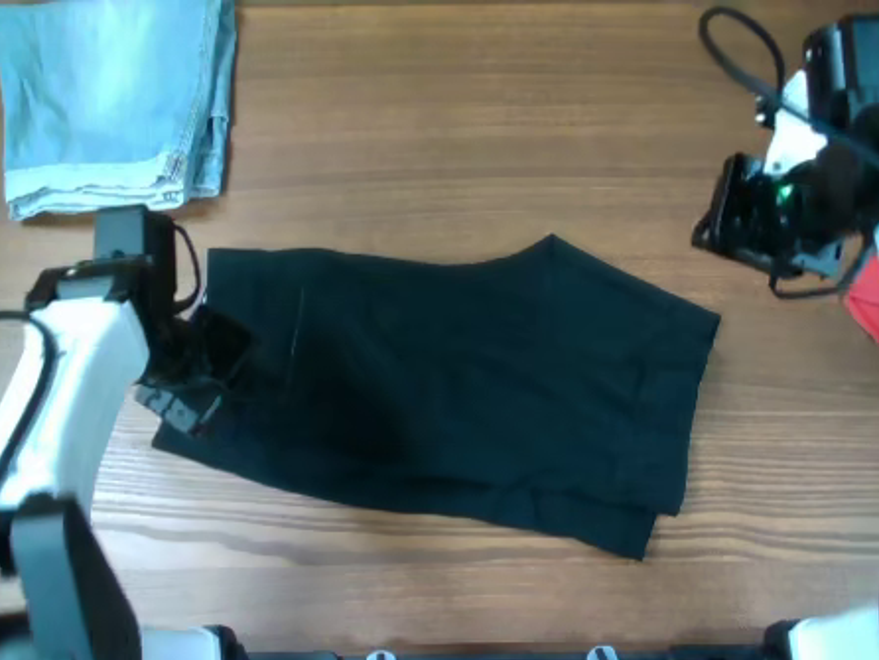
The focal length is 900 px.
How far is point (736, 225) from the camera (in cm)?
63.4
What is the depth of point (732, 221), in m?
0.633
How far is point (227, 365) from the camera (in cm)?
76.4
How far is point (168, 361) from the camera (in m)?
0.693
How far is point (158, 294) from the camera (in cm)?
62.7
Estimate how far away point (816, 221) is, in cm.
58.2
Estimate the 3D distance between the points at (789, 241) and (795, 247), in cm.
0.8
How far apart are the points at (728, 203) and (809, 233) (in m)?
0.062
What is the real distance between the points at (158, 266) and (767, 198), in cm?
45.5
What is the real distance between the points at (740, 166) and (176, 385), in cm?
46.4
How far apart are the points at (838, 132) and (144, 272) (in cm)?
46.5
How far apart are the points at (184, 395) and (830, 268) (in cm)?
51.7
